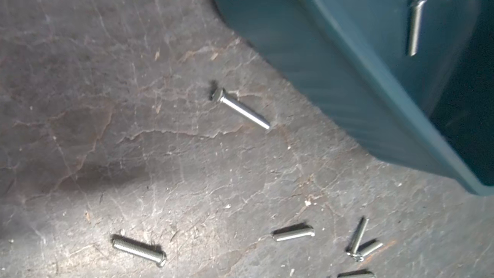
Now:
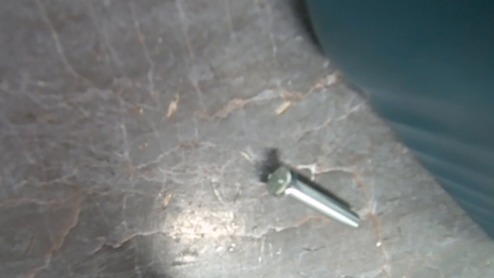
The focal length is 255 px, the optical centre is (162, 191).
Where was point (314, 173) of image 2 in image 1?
[239, 96]
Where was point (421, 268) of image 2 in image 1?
[322, 168]
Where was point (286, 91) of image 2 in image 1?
[214, 47]
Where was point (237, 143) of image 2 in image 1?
[193, 76]
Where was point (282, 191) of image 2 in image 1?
[219, 100]
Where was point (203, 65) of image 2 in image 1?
[170, 33]
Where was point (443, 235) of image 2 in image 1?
[329, 143]
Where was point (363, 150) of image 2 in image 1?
[264, 82]
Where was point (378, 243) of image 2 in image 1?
[289, 147]
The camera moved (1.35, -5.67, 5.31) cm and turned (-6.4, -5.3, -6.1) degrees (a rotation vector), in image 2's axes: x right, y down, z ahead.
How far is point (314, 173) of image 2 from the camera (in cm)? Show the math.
Match in image 1: (239, 96)
Lens distortion: small, but non-square pixels can throw off triangulation
Depth ≈ 8.4 cm
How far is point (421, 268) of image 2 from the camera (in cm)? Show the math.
Match in image 1: (322, 168)
Lens distortion: small, but non-square pixels can throw off triangulation
Depth ≈ 12.0 cm
